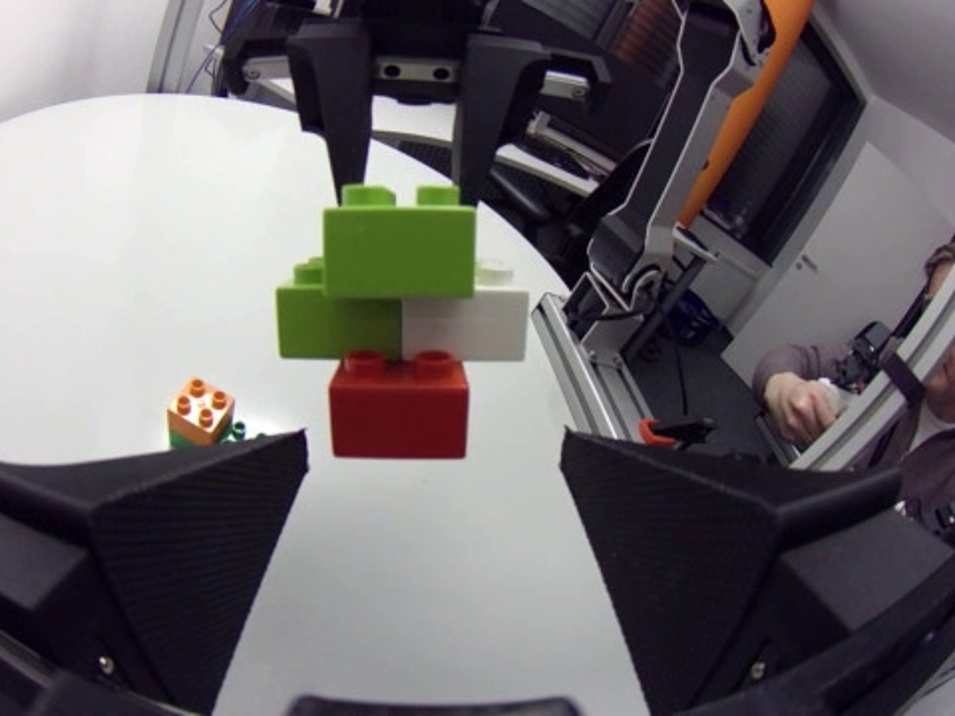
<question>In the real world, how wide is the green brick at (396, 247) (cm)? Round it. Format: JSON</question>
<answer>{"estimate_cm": 2}</answer>
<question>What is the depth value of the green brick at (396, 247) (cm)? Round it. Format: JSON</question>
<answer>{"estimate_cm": 10}</answer>
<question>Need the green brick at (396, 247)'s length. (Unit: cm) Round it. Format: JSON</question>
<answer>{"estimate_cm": 3}</answer>
